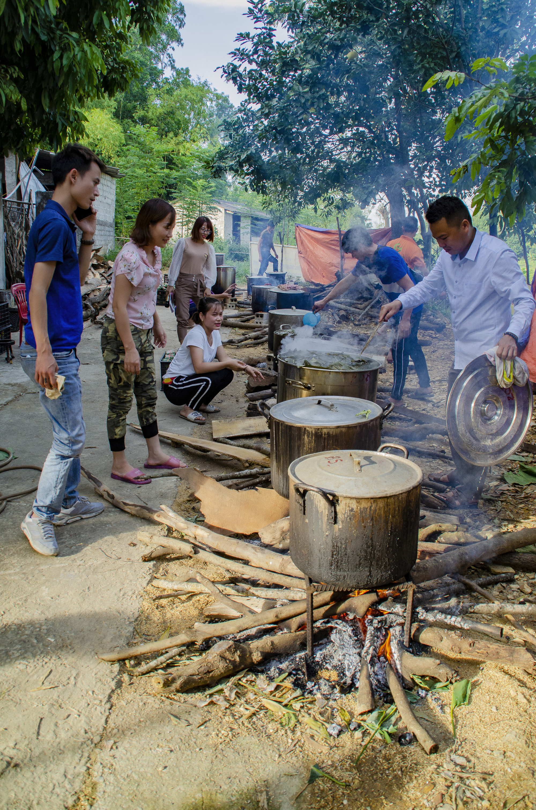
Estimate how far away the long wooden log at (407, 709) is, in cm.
223.0
